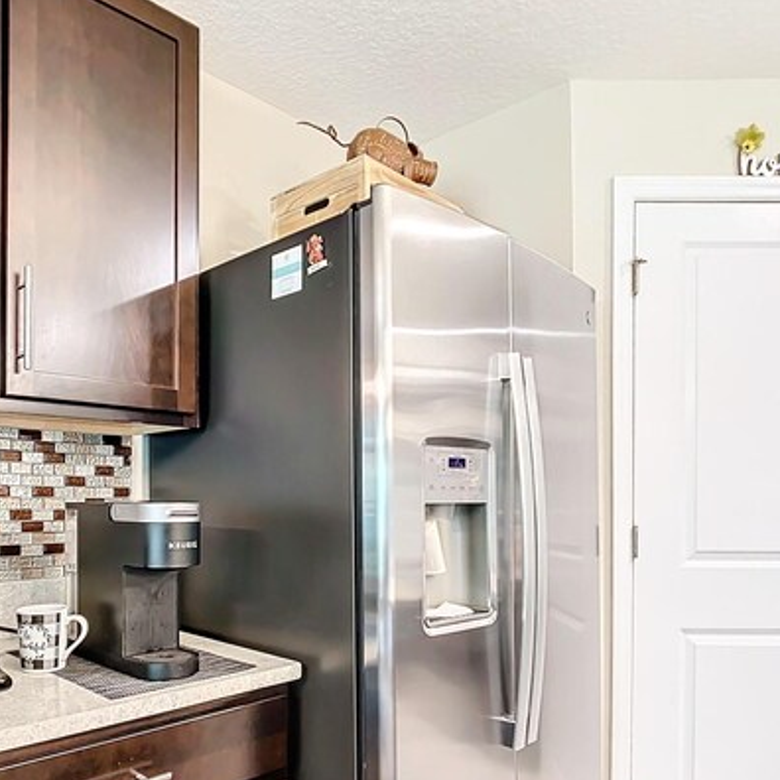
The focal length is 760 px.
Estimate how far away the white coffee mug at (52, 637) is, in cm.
148.0
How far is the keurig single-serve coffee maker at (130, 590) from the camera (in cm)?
148.9
